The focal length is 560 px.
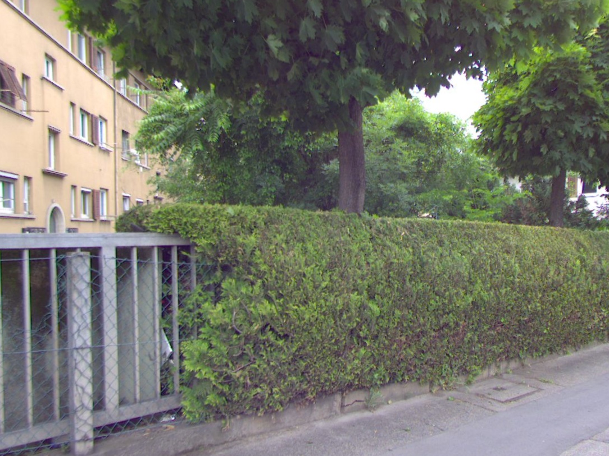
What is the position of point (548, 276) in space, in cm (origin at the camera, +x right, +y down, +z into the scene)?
(282, 55, 639)

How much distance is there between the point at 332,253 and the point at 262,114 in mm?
1637

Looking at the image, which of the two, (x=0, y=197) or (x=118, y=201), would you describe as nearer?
(x=0, y=197)

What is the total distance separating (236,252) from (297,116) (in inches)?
65.4

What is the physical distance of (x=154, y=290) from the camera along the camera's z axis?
3597 mm

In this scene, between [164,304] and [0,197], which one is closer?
[164,304]

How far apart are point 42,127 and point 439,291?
657 inches

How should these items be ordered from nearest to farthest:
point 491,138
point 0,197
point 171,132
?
1. point 491,138
2. point 171,132
3. point 0,197

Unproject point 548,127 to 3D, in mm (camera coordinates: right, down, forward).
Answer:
(3133, -1239, 7158)

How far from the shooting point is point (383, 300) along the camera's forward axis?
14.9 ft

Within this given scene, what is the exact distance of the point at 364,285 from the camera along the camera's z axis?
4415 millimetres

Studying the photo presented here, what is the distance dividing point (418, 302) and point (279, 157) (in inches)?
351

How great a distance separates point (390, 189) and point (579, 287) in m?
5.04

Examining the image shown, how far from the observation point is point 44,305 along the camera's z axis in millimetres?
3211

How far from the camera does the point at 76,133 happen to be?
21158 mm

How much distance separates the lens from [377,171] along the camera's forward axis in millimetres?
12668

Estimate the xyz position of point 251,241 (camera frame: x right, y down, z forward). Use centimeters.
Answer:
(-35, 9, 377)

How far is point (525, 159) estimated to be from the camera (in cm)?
769

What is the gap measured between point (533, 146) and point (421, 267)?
3765mm

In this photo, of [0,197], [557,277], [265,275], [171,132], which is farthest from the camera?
[0,197]

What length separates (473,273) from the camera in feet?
17.8

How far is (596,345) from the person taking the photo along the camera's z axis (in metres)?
7.66

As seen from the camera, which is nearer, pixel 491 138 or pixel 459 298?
pixel 459 298
